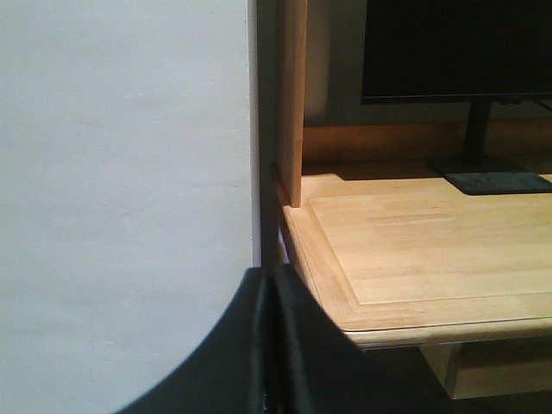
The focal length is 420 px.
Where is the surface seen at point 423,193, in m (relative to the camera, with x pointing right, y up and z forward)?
(0.277, -0.009, 0.760)

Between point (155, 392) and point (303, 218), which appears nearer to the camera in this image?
point (155, 392)

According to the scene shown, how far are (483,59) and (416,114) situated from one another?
22.6 centimetres

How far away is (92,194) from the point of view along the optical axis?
2.243 ft

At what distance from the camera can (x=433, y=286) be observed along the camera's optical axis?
0.502m

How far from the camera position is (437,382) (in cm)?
51.9

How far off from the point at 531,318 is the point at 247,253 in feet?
1.397

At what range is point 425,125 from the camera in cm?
91.6

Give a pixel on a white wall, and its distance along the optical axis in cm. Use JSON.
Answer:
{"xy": [122, 172], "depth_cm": 67.4}

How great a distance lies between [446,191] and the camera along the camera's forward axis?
2.535 ft

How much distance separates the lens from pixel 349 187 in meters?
0.794

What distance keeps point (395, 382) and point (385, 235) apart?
57.6 cm

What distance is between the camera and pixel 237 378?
6.7cm

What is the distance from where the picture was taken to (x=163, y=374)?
0.821m

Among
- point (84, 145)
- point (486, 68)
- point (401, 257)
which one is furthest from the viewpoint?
point (486, 68)

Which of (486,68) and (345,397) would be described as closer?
(345,397)

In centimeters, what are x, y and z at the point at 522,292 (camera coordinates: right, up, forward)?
(29.3, -12.0, 49.4)
